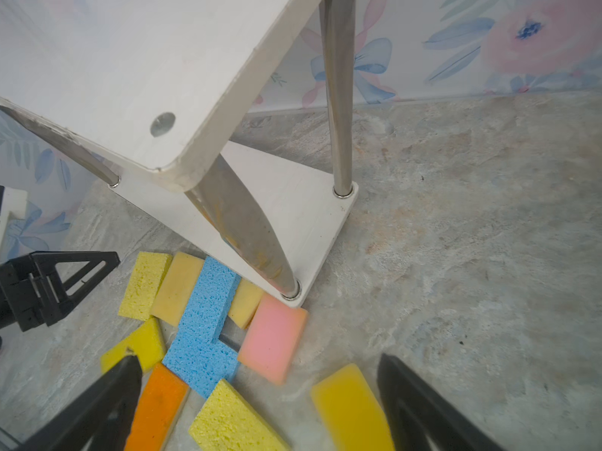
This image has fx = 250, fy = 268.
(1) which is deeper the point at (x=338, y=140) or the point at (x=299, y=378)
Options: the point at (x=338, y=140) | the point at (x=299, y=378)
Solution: the point at (x=299, y=378)
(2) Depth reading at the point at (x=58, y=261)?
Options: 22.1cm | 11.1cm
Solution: 22.1cm
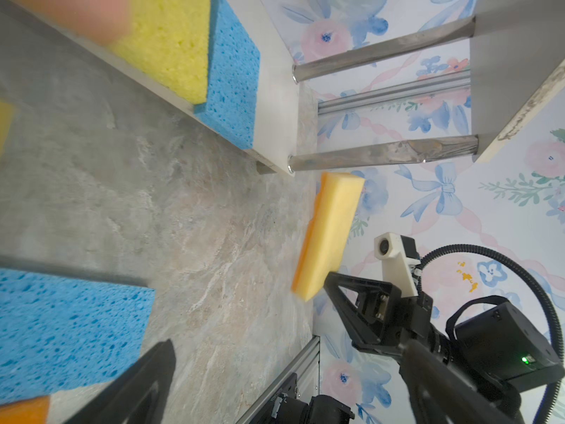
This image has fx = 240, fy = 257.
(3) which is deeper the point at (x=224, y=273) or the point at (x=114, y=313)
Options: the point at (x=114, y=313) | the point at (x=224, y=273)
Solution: the point at (x=224, y=273)
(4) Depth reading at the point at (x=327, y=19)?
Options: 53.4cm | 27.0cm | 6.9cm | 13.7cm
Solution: 53.4cm
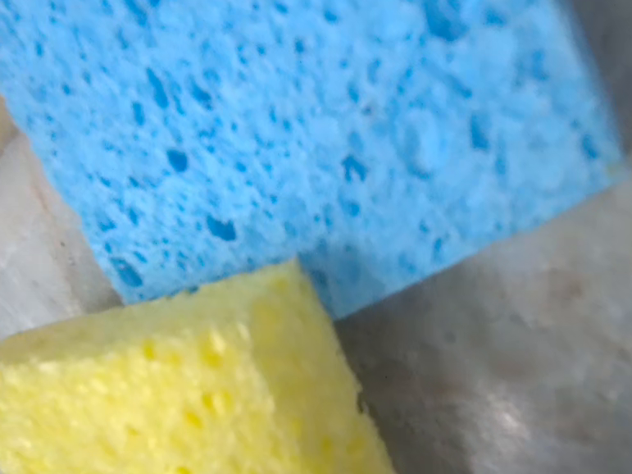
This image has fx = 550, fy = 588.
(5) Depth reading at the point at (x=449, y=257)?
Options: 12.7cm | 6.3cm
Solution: 6.3cm
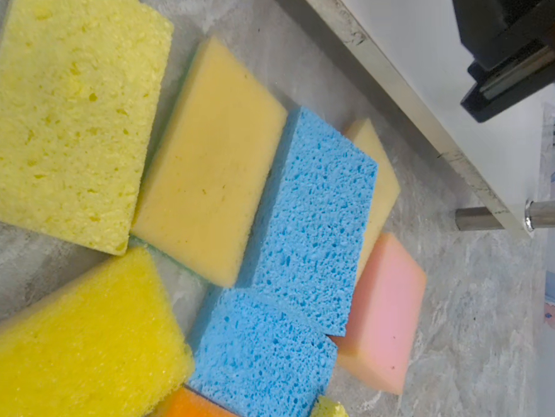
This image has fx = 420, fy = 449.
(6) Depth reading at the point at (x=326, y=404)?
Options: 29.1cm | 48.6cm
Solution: 29.1cm
